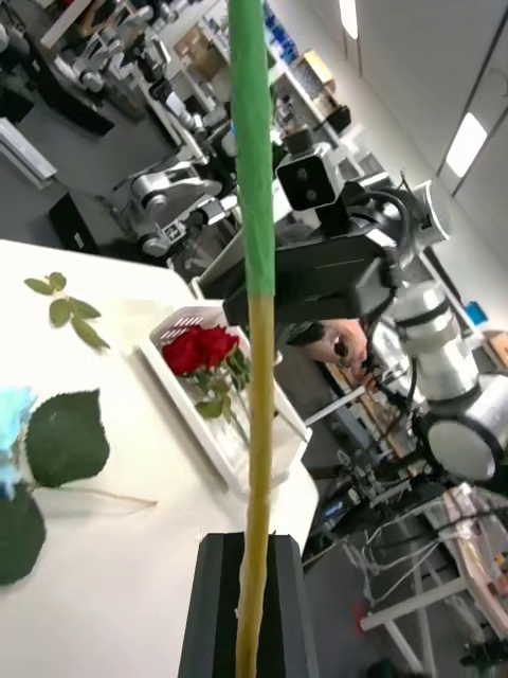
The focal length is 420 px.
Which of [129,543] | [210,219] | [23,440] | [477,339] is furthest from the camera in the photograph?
[477,339]

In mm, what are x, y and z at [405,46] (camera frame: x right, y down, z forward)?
(1509, -2873, 4016)

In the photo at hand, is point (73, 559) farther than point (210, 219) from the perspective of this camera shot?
No

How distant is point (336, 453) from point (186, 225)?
2713 millimetres

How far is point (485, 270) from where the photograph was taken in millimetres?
5191

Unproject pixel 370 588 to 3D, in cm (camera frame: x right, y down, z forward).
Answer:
(81.0, 169.4, 279.2)

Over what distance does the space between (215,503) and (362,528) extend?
2.191ft

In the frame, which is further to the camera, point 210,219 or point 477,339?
point 477,339

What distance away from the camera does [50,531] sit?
42.4 cm

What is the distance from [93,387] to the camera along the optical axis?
23.85 inches

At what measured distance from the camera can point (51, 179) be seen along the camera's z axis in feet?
8.145

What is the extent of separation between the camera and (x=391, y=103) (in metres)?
5.219

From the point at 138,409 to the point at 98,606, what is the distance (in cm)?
29.4

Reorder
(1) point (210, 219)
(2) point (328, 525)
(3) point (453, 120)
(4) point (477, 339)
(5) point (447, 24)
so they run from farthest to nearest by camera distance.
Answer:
1. (4) point (477, 339)
2. (3) point (453, 120)
3. (5) point (447, 24)
4. (1) point (210, 219)
5. (2) point (328, 525)

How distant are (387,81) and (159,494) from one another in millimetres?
5666

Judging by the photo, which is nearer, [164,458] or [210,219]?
[164,458]

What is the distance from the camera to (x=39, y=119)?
2873 millimetres

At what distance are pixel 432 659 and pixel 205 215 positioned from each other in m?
3.026

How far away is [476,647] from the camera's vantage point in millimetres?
1750

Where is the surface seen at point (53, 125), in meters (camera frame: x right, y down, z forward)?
(-1.447, -1.563, 3.001)

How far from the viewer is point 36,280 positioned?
63.7 centimetres

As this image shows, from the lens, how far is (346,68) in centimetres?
550.5

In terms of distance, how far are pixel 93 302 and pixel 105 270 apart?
0.127m
